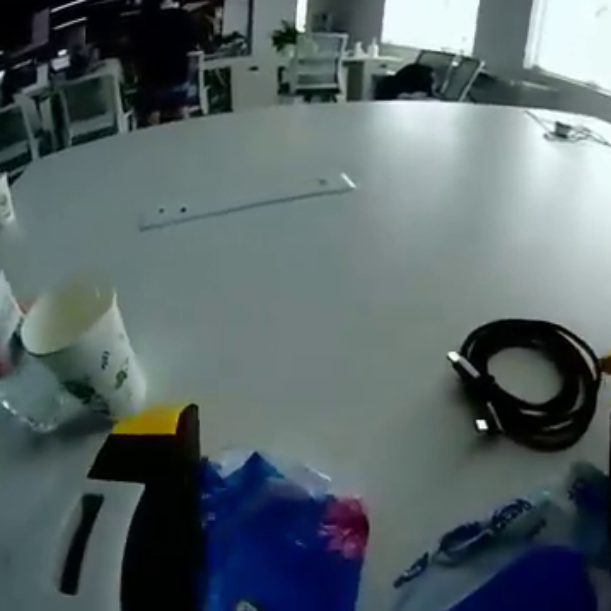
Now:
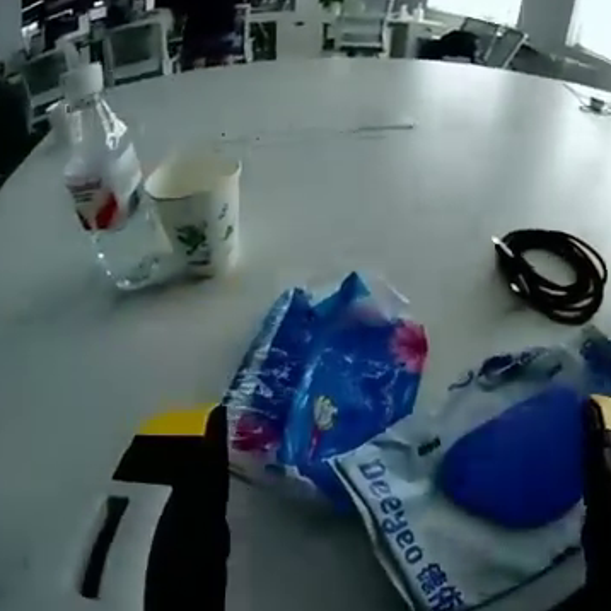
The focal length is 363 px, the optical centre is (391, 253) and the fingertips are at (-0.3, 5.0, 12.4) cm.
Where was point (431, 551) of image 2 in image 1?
out of view
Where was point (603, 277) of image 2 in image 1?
[596, 376]
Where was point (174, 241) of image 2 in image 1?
[67, 391]
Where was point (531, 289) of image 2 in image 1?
[502, 416]
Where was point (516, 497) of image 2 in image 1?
out of view
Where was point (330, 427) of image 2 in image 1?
out of view
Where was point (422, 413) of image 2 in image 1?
out of view
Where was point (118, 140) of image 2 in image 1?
out of view
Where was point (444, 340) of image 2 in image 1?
[394, 503]
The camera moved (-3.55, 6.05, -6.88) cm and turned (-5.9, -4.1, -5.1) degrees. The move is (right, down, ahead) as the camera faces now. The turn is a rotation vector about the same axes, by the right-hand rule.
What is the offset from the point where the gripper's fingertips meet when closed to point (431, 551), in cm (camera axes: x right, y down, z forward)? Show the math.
Same point in image 1: out of view, so can't triangulate
Depth by eye ~ 12.8 cm
Right of the camera ~ 1.9 cm
Down from the camera ~ 14.1 cm
From the fingertips = (right, down, depth) - fingertips = (1.9, 14.1, 12.8) - (-0.3, 5.0, 12.4) = (2.2, 9.1, 0.4) cm
Between the fingers? no
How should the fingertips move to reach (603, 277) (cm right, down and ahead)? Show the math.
Same point in image 1: (596, 376)
Lens distortion: too large to triangulate
Depth by eye ~ 29.9 cm
Right of the camera ~ 19.9 cm
Down from the camera ~ 2.2 cm
From the fingertips = (right, down, depth) - fingertips = (19.9, 2.2, 29.9) - (-0.3, 5.0, 12.4) = (20.2, -2.8, 17.5) cm
Between the fingers? no
